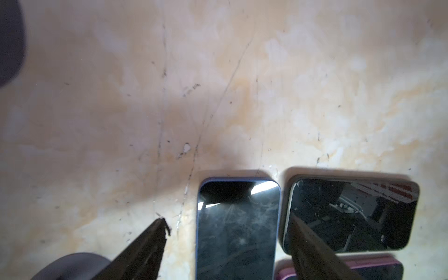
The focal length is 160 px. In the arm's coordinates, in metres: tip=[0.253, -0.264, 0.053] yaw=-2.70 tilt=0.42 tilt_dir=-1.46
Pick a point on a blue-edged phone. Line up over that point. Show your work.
Blue-edged phone: at (238, 230)
Spot straight below the gripper: (219, 201)
Error right in the image ~ 0.016 m
Error up in the image ~ -0.027 m
Image right, in the arm's axes = (cos(yaw), sin(yaw)) = (cos(-2.70), sin(-2.70)) = (-0.904, -0.427)
Image up, in the arm's axes = (-sin(yaw), cos(yaw)) = (0.427, -0.904)
Move = error right * image right + error up * image up = 0.016 * (-0.904, -0.427) + (-0.027) * (0.427, -0.904) = (-0.026, 0.018) m
Goal = tip + move = (0.253, -0.264) + (-0.026, 0.018) = (0.227, -0.246) m
Distance to move = sqrt((-0.026)**2 + 0.018**2) = 0.032 m
Lined up already (within 0.02 m)? 0.032 >= 0.02, so no
